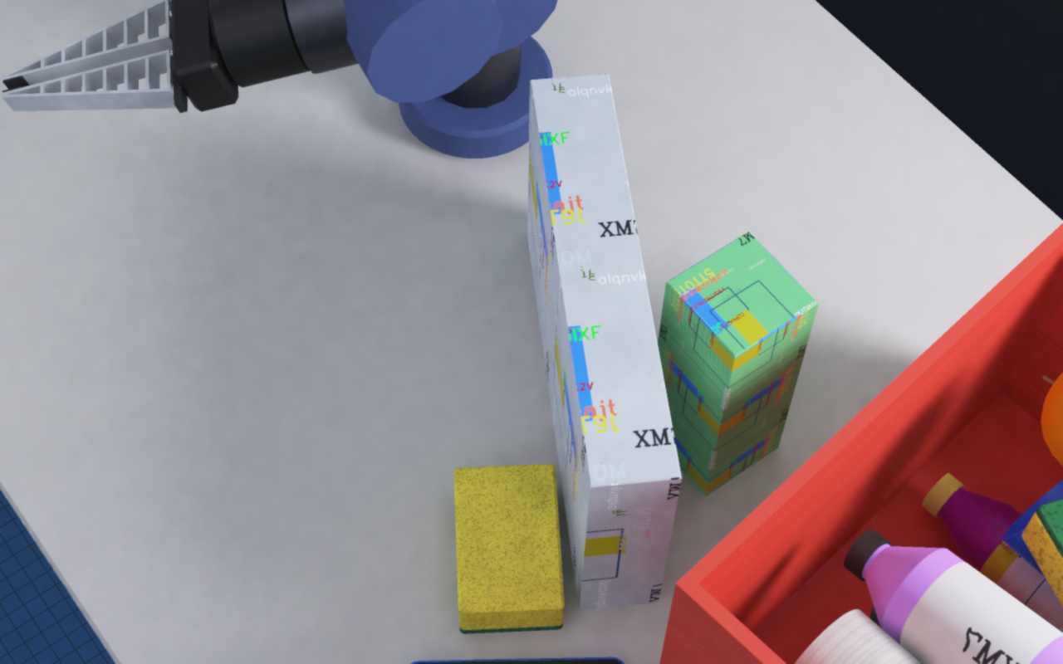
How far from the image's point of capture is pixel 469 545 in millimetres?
1174

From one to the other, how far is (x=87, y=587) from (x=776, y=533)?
48.9 cm

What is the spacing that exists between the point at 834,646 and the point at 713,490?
24.6 cm

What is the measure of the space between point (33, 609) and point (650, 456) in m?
1.290

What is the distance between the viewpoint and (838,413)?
4.190 feet

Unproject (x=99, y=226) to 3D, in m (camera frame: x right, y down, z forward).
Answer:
(-0.342, -0.084, 1.360)

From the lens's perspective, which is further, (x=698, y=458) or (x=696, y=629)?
(x=698, y=458)

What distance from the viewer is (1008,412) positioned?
1276 mm

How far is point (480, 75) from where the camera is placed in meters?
1.350

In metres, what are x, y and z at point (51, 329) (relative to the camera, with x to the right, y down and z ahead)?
(-0.366, -0.002, 1.309)

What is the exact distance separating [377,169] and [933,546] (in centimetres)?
52.8

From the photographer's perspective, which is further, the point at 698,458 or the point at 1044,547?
the point at 698,458

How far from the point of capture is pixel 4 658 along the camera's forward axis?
2.072 meters

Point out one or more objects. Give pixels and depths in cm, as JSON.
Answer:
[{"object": "box", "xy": [732, 358], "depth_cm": 107.9}]

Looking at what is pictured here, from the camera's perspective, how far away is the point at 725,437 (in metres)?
1.172

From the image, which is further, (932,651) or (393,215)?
(393,215)

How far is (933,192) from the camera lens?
1388 mm

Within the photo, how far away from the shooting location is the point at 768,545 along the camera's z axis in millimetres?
1035
